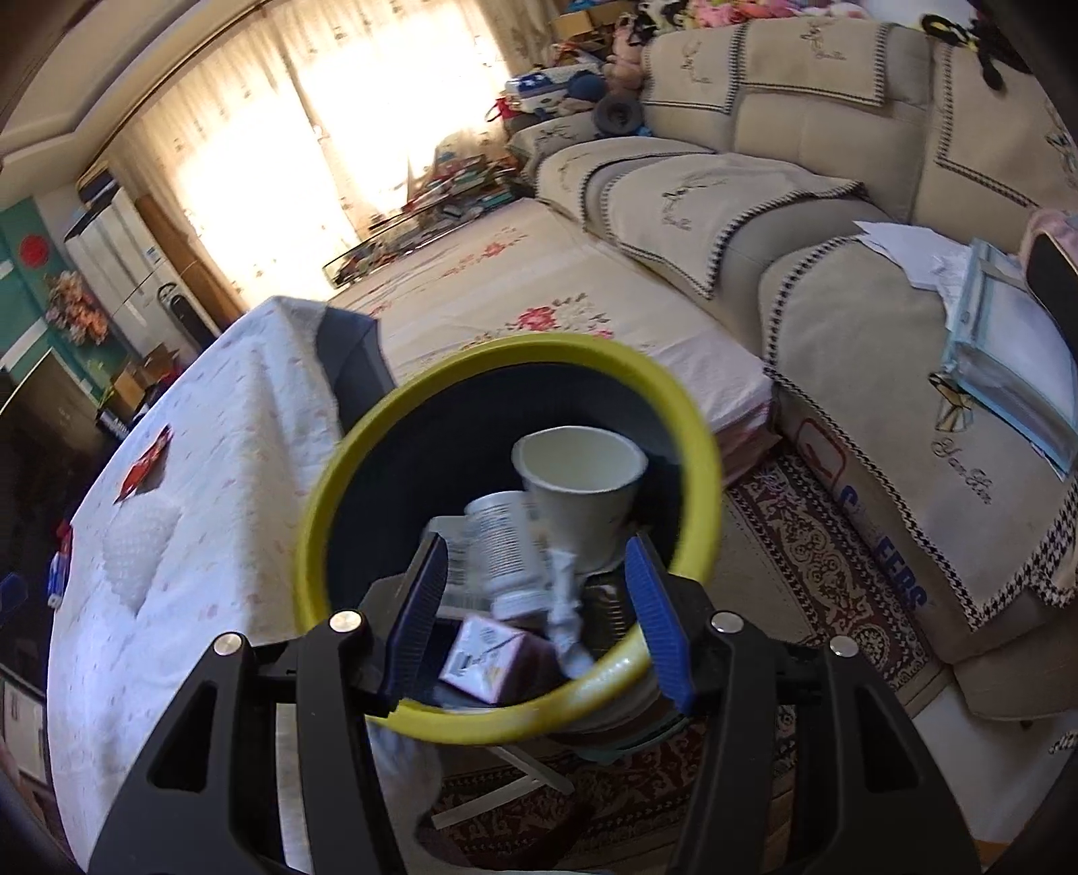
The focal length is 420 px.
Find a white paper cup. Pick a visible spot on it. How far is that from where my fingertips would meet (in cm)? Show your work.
Where the fingertips would meet: pixel (538, 554), depth ≈ 12.9 cm
White paper cup: pixel (581, 475), depth ≈ 25.9 cm
Forward = object depth − fingertip depth = 25.9 − 12.9 = 13.0 cm
Right of the fingertips ≈ 2.8 cm
Down from the fingertips ≈ -1.4 cm
Distance = √(forward² + right² + down²) = √(13.0² + 2.8² + (-1.4)²) = 13.4 cm
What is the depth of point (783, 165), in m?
0.799
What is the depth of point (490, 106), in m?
2.036
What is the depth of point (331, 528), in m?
0.239
